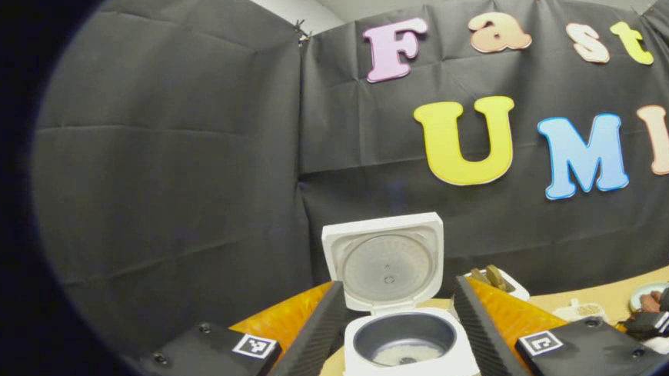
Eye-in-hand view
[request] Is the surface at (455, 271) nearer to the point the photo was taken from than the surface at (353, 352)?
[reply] No.
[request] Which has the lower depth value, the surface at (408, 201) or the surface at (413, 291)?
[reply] The surface at (413, 291).
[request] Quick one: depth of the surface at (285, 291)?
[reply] About 36.0 inches.
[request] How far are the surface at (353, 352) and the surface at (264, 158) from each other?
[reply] About 31.3 inches.
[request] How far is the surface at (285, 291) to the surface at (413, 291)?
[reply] About 22.8 inches.
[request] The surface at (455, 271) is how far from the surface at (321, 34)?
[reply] About 55.2 inches.
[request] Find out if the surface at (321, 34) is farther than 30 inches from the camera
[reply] Yes.
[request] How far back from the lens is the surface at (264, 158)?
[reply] About 37.0 inches.
